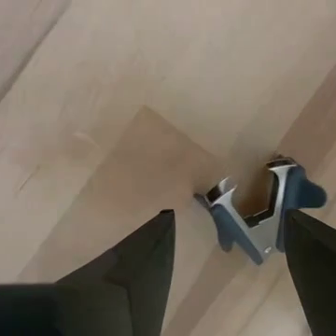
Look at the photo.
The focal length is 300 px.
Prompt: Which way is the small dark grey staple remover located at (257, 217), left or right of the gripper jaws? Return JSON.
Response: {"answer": "right"}

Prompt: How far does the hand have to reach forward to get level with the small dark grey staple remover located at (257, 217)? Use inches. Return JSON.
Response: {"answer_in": 1.4}

